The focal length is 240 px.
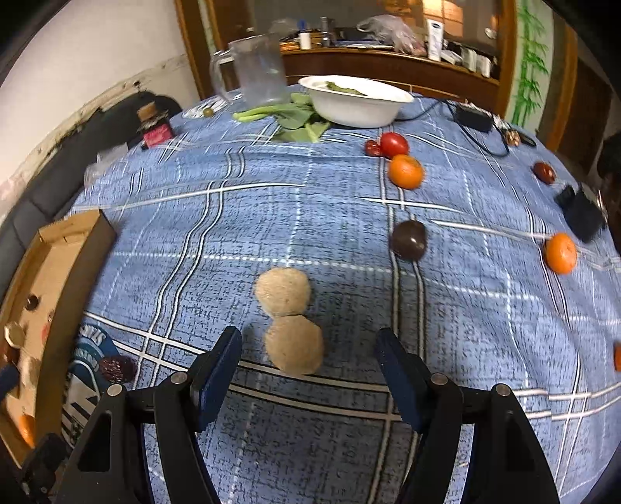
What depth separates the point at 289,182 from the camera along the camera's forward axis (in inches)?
7.96

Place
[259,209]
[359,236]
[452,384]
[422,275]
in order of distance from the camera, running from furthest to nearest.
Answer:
1. [259,209]
2. [359,236]
3. [422,275]
4. [452,384]

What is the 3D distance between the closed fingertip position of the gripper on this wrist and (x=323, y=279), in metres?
0.04

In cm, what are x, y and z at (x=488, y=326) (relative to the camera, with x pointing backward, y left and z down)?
(-11.3, -11.3, 3.7)

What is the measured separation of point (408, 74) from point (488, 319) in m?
0.83

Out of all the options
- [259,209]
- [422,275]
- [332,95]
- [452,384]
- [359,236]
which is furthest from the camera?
[332,95]

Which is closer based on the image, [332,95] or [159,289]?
[159,289]

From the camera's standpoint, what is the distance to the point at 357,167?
21.1cm

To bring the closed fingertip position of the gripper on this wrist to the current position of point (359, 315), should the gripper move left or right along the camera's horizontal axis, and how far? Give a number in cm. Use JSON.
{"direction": "right", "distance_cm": 2.9}

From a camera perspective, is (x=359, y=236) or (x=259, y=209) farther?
(x=259, y=209)

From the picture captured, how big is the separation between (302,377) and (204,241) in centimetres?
12.7

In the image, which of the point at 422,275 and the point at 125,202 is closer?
the point at 422,275

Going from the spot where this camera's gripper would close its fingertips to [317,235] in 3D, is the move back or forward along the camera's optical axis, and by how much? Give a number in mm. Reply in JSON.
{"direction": "forward", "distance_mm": 37}

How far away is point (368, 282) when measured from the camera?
143 millimetres

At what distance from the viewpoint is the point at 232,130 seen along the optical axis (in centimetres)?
30.8

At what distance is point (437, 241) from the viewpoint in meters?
0.15

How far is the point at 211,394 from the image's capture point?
0.232 ft

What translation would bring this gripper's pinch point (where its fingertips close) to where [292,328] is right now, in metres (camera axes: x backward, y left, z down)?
(0.015, 0.008, -0.007)

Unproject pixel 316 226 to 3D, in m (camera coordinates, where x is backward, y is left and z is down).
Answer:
(-0.173, -0.007, -0.030)

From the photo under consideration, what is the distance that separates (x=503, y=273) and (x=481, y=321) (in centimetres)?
4.8

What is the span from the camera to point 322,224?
0.17m

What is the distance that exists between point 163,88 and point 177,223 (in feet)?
4.90

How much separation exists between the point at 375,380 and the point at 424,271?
0.08m

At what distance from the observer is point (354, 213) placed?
0.575 feet

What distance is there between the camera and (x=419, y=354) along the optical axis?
0.11 m

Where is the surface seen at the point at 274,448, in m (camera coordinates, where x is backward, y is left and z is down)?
(-0.094, 0.016, 0.091)

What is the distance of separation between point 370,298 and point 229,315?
0.09m
